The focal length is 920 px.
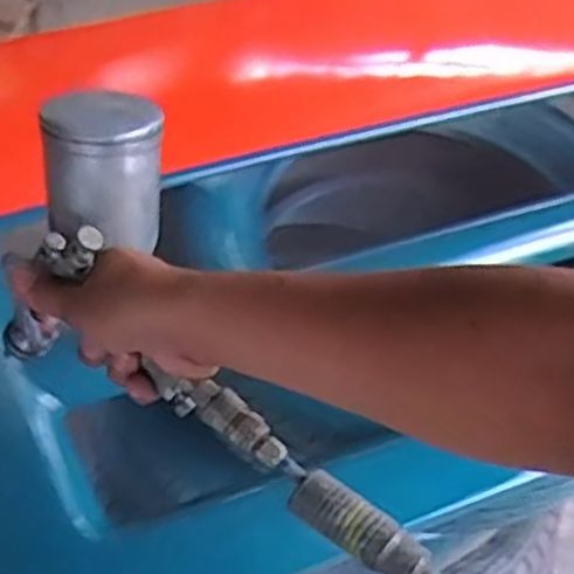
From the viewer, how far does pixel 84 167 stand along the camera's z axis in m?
0.588

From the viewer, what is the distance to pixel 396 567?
19.66 inches

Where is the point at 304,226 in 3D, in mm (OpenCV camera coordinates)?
(22, -77, 1187)

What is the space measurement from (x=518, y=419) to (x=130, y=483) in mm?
700

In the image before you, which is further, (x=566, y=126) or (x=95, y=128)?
(x=566, y=126)

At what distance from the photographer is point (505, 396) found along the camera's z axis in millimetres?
405

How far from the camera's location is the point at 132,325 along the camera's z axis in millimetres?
520

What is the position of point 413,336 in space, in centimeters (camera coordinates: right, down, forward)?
(5.9, 2.3, 43.5)

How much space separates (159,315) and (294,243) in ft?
2.291

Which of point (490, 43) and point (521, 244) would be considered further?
point (490, 43)

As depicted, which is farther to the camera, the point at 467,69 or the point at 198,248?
the point at 467,69

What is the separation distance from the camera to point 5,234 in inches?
33.20

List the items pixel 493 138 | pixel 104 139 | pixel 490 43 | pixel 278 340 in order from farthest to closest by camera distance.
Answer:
pixel 490 43
pixel 493 138
pixel 104 139
pixel 278 340

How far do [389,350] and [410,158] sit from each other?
70.7 cm

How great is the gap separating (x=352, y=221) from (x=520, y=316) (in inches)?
30.47

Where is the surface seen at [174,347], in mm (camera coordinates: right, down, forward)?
(-64, 35, 522)

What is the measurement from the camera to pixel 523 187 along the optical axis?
3.594ft

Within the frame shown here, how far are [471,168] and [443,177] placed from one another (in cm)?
3.5

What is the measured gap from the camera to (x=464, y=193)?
1.126 m

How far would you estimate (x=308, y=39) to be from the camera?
1.851 meters

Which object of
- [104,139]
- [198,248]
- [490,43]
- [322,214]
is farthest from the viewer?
[490,43]

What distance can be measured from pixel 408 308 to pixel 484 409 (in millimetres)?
61

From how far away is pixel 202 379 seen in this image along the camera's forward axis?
1.778 ft
